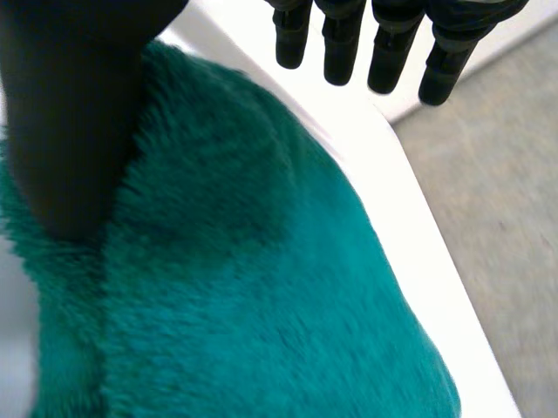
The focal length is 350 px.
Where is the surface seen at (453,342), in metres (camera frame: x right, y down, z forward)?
(0.207, 0.159, 0.396)

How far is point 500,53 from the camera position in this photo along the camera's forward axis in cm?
72.6

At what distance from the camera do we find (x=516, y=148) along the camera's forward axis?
0.638 meters

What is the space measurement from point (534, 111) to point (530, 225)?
23.2 centimetres

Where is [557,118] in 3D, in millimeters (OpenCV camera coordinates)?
(505, -157, 610)

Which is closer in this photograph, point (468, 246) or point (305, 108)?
point (305, 108)

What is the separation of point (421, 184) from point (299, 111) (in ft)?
1.565

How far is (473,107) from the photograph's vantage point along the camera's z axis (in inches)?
28.84

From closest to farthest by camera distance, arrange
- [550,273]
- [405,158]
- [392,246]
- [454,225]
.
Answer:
1. [392,246]
2. [550,273]
3. [454,225]
4. [405,158]

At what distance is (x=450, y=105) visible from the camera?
2.542ft

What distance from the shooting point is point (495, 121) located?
2.252 feet

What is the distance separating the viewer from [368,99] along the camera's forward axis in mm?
780

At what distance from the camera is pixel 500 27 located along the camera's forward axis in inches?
26.69

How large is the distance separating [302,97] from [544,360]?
51.2 centimetres

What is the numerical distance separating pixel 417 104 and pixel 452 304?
518 millimetres

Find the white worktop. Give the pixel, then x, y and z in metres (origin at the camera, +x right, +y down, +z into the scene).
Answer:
(392, 210), at (0.158, 0.005, 0.465)

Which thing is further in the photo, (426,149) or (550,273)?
(426,149)

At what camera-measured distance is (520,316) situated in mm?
534
